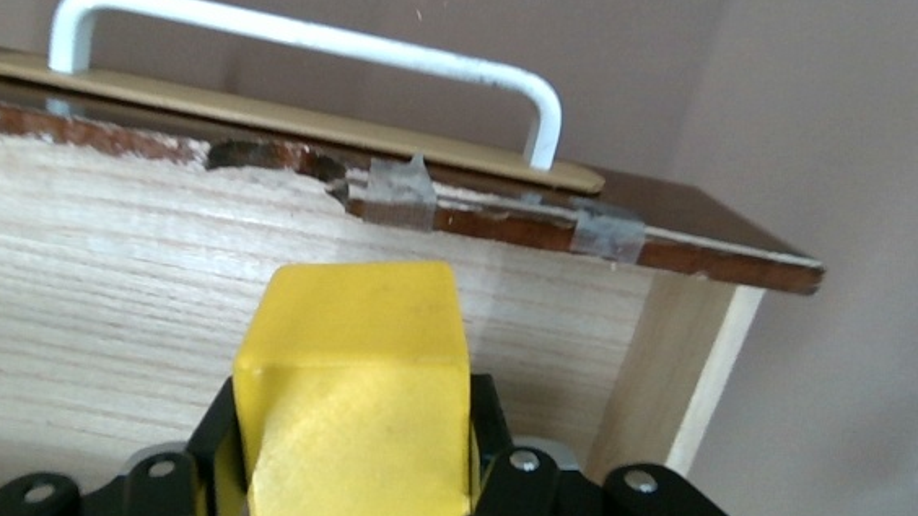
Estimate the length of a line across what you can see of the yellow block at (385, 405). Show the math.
Actual span: about 5.1 cm
Edge pixels: (235, 409), (471, 403)
Span in the image = sqrt((471 - 235)^2 + (409 - 403)^2) = 236 px
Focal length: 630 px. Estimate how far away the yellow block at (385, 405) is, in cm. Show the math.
Depth = focal length * actual span / span in the image = 630 * 5.1 / 236 = 13.6 cm
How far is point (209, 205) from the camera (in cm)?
24.6
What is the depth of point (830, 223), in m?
0.39
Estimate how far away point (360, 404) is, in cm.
13.7
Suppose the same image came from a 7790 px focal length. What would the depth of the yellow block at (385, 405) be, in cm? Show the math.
Depth = focal length * actual span / span in the image = 7790 * 5.1 / 236 = 168.3 cm
